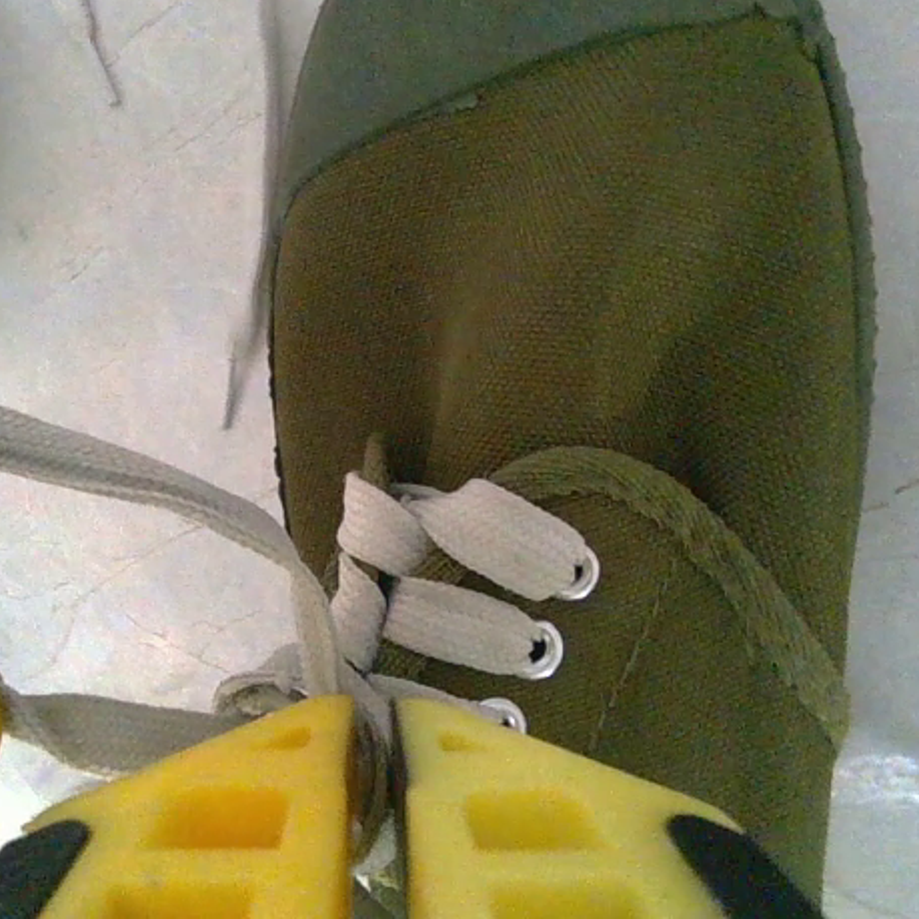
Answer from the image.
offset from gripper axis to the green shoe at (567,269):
0.027 meters right; 0.046 meters up.
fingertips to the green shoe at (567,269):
0.066 meters.
